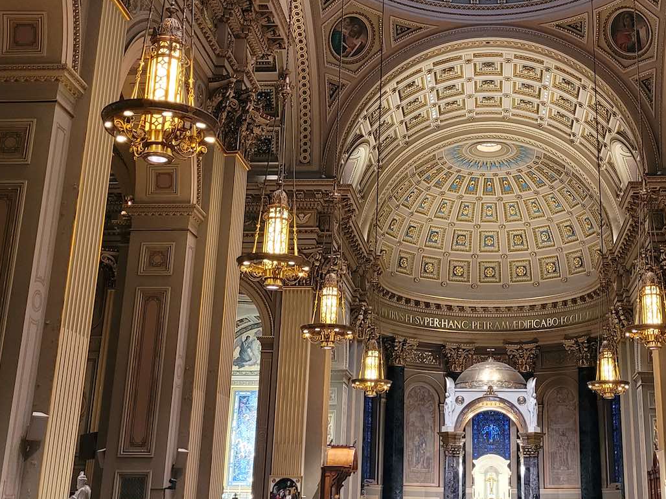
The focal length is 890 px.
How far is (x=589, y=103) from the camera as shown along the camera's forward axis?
2142 centimetres

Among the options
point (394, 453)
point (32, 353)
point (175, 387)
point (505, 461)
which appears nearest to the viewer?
point (32, 353)

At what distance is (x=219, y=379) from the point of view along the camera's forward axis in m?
11.9

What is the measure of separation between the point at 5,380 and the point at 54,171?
1.83m

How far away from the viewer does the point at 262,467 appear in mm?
17804

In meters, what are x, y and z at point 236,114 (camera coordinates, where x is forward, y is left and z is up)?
(12.40, 1.31, 1.85)

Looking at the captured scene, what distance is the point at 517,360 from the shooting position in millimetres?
28192

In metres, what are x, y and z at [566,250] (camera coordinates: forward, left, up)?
(27.90, -7.45, -0.05)

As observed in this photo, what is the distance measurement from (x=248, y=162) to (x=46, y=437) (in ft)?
21.4

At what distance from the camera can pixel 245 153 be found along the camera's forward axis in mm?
12884

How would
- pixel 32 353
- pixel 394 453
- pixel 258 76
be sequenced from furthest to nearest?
pixel 394 453 → pixel 258 76 → pixel 32 353

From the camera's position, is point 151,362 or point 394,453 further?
point 394,453

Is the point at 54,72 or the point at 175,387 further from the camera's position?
the point at 175,387

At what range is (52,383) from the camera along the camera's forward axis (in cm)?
790

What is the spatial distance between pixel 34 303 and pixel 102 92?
2146 mm

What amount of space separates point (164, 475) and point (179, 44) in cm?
540

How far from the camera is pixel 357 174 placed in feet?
76.5

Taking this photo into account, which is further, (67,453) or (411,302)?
(411,302)

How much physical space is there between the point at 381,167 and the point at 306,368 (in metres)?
7.93

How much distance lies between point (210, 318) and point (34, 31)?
4.75m

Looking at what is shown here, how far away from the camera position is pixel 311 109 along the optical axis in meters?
19.9

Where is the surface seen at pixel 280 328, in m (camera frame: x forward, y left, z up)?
(18.22, 1.01, -1.57)

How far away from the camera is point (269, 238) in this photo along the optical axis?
10.1 metres
